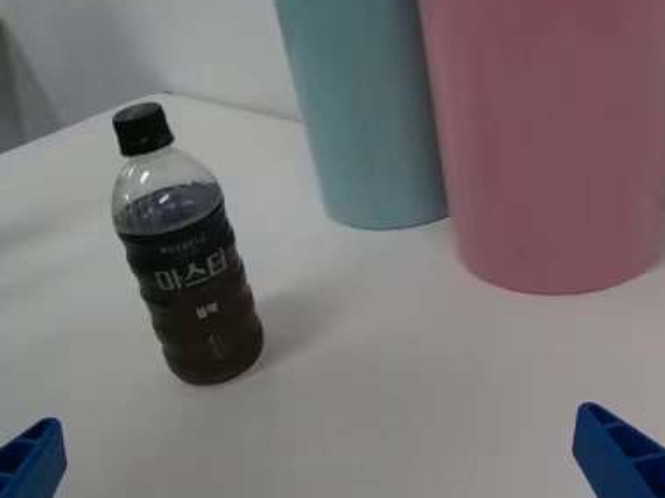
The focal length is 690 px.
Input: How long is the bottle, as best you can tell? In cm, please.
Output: 18.6 cm
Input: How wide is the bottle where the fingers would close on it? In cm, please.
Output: 6.6 cm
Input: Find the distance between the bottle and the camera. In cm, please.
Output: 40.9 cm
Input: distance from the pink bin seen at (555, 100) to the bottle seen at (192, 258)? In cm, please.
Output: 23.3 cm
